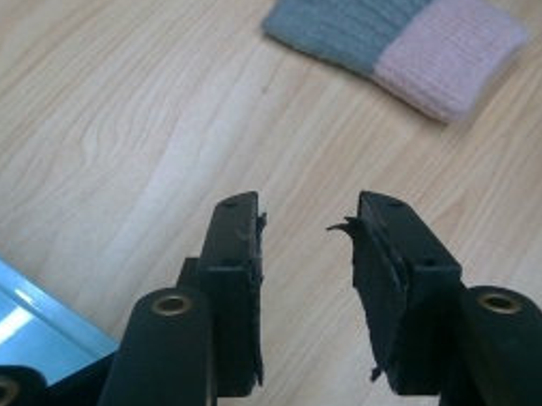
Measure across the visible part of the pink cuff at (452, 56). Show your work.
Actual size ≈ 5.1 cm
Opposite edges: (411, 23), (485, 82)
Size in the image = sqrt((485 - 411)^2 + (82 - 23)^2) = 95 px
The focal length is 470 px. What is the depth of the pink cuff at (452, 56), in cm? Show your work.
Depth = focal length * actual size / size in the image = 470 * 5.1 / 95 = 25.2 cm
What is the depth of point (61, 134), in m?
0.22
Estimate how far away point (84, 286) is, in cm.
19.8
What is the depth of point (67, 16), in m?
0.24
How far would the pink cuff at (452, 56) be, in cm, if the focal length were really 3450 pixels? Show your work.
Depth = focal length * actual size / size in the image = 3450 * 5.1 / 95 = 185.2 cm
